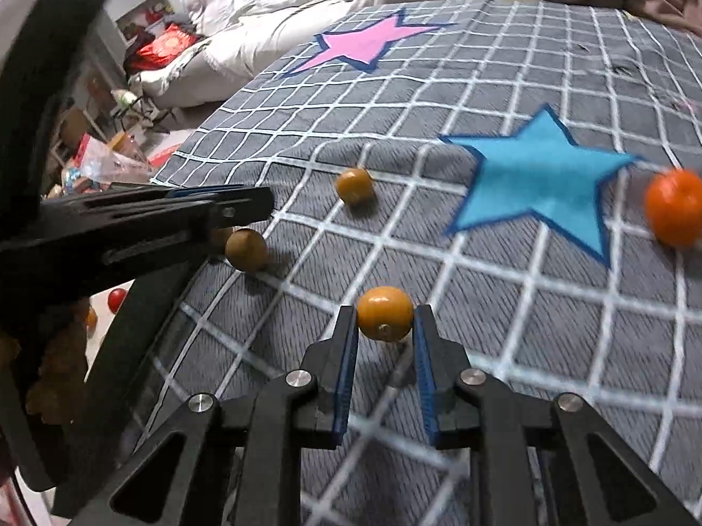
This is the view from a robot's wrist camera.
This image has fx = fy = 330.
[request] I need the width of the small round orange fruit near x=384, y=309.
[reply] 2.1 centimetres
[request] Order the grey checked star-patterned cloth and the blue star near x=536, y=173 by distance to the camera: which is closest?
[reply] the grey checked star-patterned cloth
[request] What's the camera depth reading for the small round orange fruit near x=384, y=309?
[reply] 11.6 centimetres
